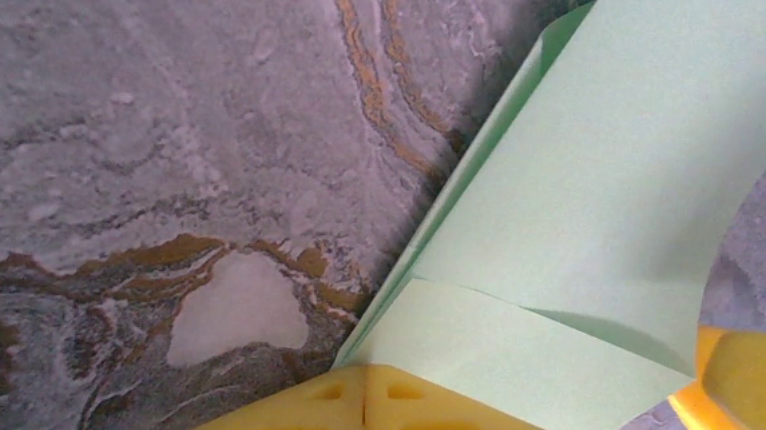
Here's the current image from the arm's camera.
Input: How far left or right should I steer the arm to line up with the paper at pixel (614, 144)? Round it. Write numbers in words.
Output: Five centimetres right
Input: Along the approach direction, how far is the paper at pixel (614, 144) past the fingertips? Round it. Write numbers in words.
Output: Three centimetres
